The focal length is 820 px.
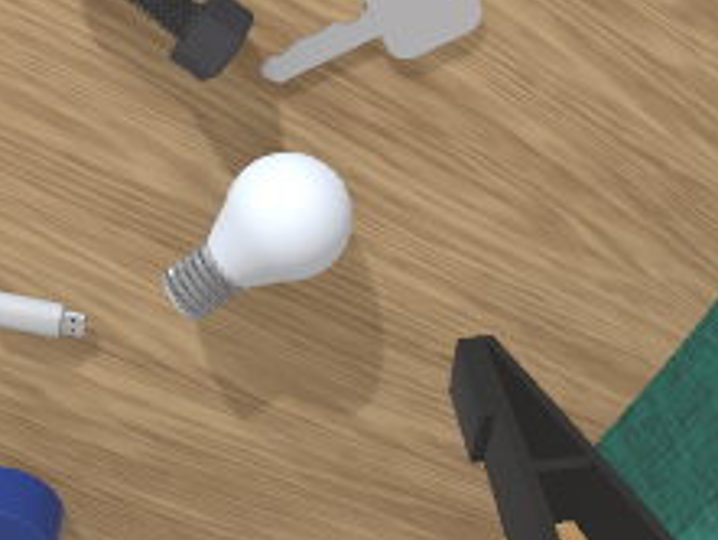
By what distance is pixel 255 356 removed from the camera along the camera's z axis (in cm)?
25.1

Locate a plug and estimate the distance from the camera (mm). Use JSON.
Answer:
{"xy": [30, 313], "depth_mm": 224}

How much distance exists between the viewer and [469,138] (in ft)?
0.738

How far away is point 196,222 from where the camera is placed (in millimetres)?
226

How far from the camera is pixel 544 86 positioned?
220mm

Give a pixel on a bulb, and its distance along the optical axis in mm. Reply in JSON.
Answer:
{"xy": [264, 232], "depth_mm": 195}

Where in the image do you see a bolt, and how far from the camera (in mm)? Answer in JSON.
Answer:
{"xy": [193, 24], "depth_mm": 183}

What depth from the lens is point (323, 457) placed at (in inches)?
10.87

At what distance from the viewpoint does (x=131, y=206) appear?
0.220 meters

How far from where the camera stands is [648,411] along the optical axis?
2.213ft

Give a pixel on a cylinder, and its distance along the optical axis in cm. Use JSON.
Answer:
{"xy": [1, 525], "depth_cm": 24.5}
